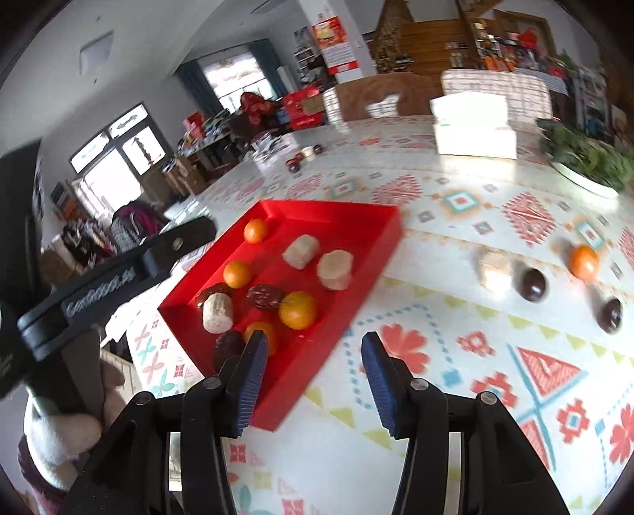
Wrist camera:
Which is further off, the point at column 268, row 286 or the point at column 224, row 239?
the point at column 224, row 239
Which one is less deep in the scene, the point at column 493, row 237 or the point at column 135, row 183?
the point at column 493, row 237
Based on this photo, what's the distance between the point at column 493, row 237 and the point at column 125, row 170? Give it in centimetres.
542.8 cm
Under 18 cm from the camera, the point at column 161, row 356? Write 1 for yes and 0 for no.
0
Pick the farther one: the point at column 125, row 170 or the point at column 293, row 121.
the point at column 125, row 170
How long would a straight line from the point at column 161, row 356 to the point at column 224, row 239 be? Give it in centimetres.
19.1 cm
